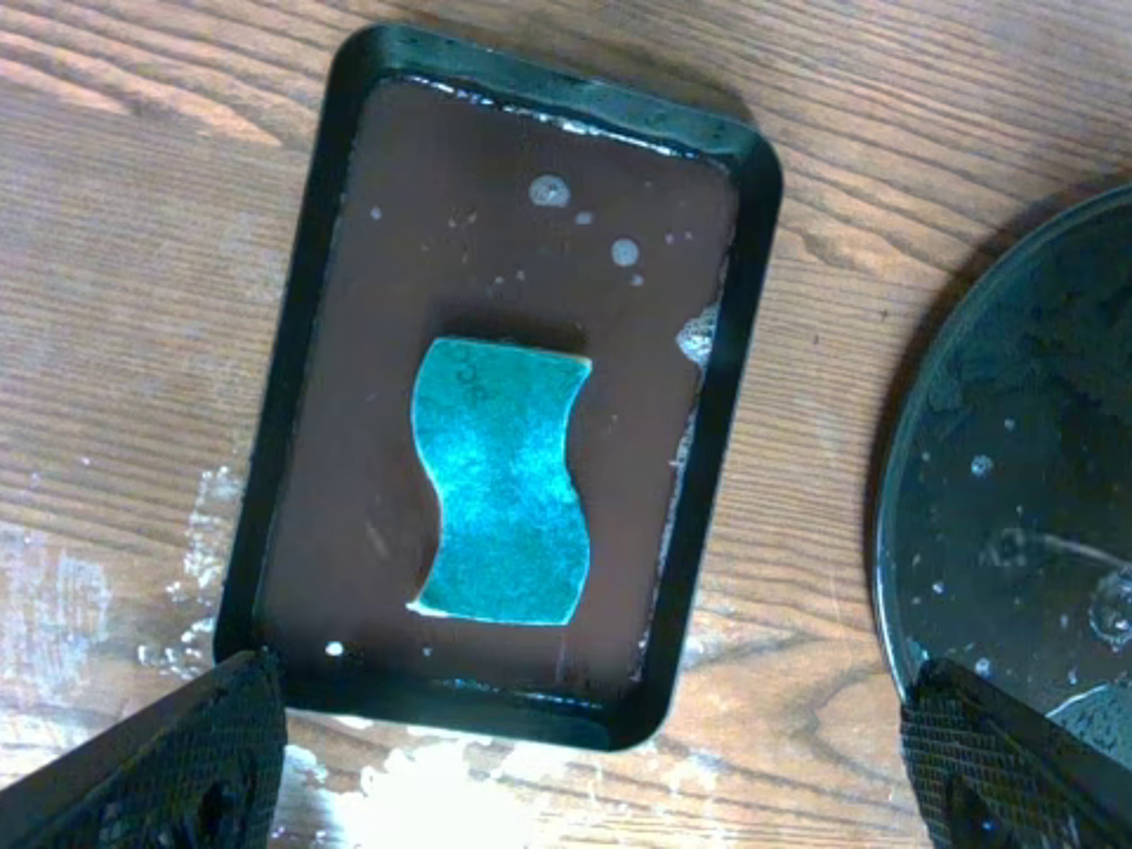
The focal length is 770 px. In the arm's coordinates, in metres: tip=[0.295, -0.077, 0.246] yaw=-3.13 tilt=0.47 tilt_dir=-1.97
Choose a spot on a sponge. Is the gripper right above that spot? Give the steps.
Sponge: at (503, 479)
Where the gripper would land: (480, 485)
Error right in the image ≈ 0.010 m
Error up in the image ≈ 0.002 m
Image right, in the arm's axes = (cos(yaw), sin(yaw)) = (cos(-3.13), sin(-3.13)) = (-1.000, -0.012)
Image up, in the arm's axes = (-sin(yaw), cos(yaw)) = (0.012, -1.000)
Move = error right * image right + error up * image up = 0.010 * (-1.000, -0.012) + 0.002 * (0.012, -1.000) = (-0.010, -0.002) m
Goal = tip + move = (0.295, -0.077) + (-0.010, -0.002) = (0.285, -0.079) m
Distance to move = sqrt((-0.010)^2 + (-0.002)^2) = 0.010 m
Lined up (within 0.02 m)? 0.010 < 0.02, so yes
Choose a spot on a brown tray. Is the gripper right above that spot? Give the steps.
Brown tray: at (541, 237)
Where the gripper would land: (480, 485)
Error right in the image ≈ 0.026 m
Error up in the image ≈ 0.111 m
Image right, in the arm's axes = (cos(yaw), sin(yaw)) = (cos(-3.13), sin(-3.13)) = (-1.000, -0.012)
Image up, in the arm's axes = (-sin(yaw), cos(yaw)) = (0.012, -1.000)
Move = error right * image right + error up * image up = 0.026 * (-1.000, -0.012) + 0.111 * (0.012, -1.000) = (-0.025, -0.111) m
Goal = tip + move = (0.295, -0.077) + (-0.025, -0.111) = (0.270, -0.188) m
Distance to move = sqrt((-0.025)^2 + (-0.111)^2) = 0.114 m
Lined up (within 0.02 m)? 0.114 >= 0.02, so no
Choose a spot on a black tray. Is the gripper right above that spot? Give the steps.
Black tray: at (1015, 425)
Where the gripper would land: (480, 485)
Error right in the image ≈ 0.268 m
Error up in the image ≈ 0.027 m
Image right, in the arm's axes = (cos(yaw), sin(yaw)) = (cos(-3.13), sin(-3.13)) = (-1.000, -0.012)
Image up, in the arm's axes = (-sin(yaw), cos(yaw)) = (0.012, -1.000)
Move = error right * image right + error up * image up = 0.268 * (-1.000, -0.012) + 0.027 * (0.012, -1.000) = (-0.268, -0.030) m
Goal = tip + move = (0.295, -0.077) + (-0.268, -0.030) = (0.027, -0.107) m
Distance to move = sqrt((-0.268)^2 + (-0.030)^2) = 0.270 m
Lined up (within 0.02 m)? 0.270 >= 0.02, so no
